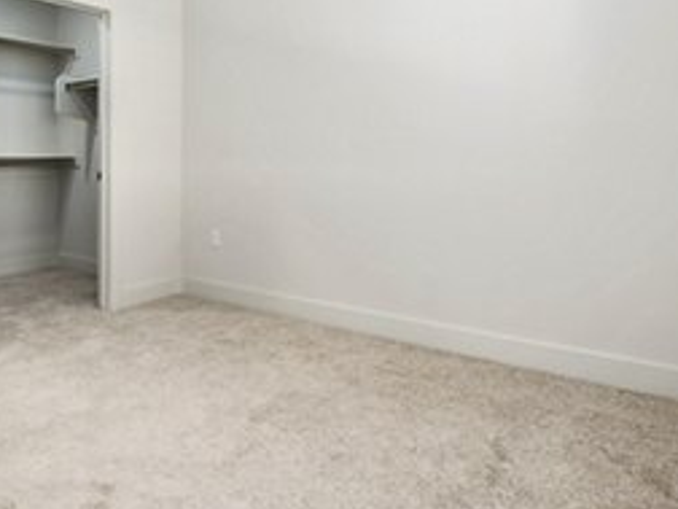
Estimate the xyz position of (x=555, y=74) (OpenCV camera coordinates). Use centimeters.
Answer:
(99, -87, 280)

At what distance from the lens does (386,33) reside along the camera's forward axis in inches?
127

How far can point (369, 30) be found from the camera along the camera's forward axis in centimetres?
329

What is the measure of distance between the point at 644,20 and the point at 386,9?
1276 millimetres

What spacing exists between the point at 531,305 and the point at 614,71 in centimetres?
115

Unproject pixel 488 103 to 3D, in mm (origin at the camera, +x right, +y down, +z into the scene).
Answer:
(727, -780, 2992)

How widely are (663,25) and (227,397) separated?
2.43 meters

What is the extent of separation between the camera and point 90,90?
185 inches

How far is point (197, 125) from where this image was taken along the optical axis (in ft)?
13.5

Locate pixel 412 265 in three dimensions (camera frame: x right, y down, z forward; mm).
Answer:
(376, 21, 3389)

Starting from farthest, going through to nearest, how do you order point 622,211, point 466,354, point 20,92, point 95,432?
point 20,92 → point 466,354 → point 622,211 → point 95,432

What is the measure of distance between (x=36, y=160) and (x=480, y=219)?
3.82m

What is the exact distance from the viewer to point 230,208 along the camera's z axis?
4048 mm

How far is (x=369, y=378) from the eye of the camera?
116 inches

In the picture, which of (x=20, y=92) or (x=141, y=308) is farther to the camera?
(x=20, y=92)

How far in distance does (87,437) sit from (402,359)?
5.10 ft

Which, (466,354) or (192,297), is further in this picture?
(192,297)

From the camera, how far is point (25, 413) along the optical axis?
7.94 feet

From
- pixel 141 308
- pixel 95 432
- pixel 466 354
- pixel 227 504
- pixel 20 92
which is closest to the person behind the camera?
pixel 227 504

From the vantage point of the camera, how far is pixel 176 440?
89.7 inches

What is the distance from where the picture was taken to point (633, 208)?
9.03ft

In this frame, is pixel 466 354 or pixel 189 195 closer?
pixel 466 354

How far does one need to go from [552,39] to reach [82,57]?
3850 mm
